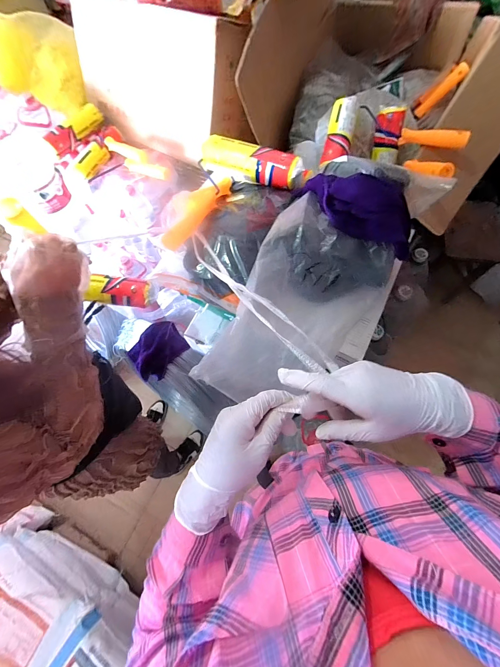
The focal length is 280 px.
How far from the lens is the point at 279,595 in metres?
0.211

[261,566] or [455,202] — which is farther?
[455,202]

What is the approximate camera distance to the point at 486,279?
1.544 metres

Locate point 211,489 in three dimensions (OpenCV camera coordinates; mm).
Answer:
(-38, 153, 273)

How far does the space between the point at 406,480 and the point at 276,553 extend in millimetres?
137

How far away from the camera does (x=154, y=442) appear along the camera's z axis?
767 mm

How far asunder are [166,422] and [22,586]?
0.707 metres

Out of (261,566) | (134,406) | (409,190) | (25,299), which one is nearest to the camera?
(261,566)

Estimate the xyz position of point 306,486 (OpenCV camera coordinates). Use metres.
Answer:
(0.062, 0.167, 0.303)

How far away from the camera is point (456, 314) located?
138.7 cm

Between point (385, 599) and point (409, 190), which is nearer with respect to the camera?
point (385, 599)

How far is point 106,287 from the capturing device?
637 mm

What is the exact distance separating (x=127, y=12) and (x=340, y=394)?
1066 mm

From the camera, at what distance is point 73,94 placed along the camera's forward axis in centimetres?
95.9

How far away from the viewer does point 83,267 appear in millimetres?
419

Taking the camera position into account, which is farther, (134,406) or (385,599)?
(134,406)

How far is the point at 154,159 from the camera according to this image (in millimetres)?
882

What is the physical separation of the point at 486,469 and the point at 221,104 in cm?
94.8

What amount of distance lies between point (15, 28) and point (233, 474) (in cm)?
145.7

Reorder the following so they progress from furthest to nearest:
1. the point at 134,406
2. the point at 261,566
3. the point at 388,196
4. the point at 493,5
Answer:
the point at 493,5 > the point at 134,406 > the point at 388,196 > the point at 261,566

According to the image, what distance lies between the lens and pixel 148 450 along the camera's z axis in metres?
0.719

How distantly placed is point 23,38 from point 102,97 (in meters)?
0.316

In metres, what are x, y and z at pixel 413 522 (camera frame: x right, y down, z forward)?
(0.132, 0.153, 0.225)
